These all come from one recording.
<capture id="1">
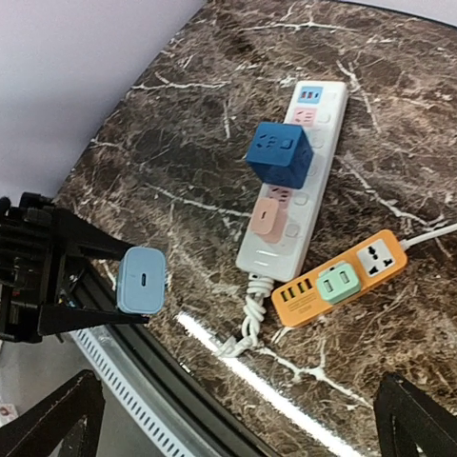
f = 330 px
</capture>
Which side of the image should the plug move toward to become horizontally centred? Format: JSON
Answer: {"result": "left"}
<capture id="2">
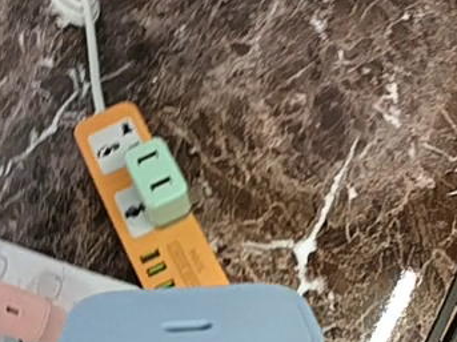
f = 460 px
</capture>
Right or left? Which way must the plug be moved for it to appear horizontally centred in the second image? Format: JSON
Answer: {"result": "right"}
